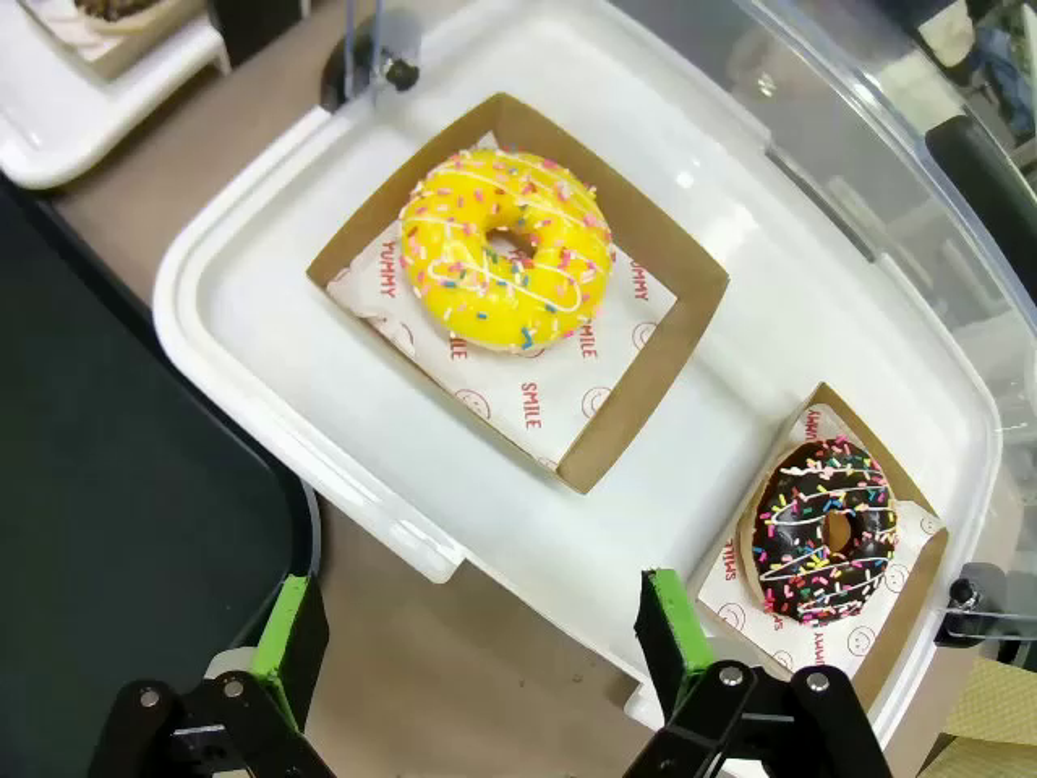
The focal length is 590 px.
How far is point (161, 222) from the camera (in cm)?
23.7
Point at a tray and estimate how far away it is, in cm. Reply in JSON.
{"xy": [289, 365], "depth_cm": 23.5}
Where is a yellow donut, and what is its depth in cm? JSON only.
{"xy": [498, 300], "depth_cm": 22.5}
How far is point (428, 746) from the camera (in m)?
0.227
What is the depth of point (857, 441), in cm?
27.0
